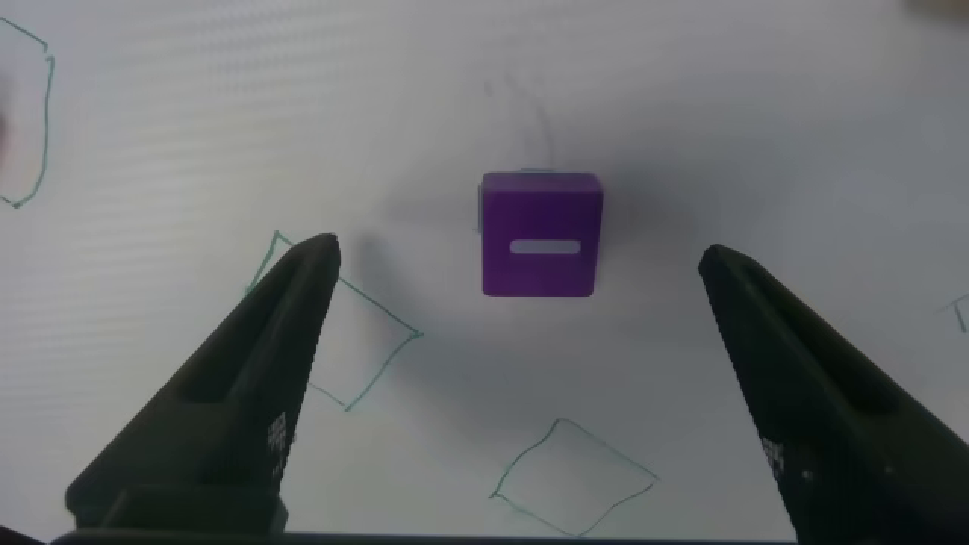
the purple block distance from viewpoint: 119mm
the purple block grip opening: 29mm
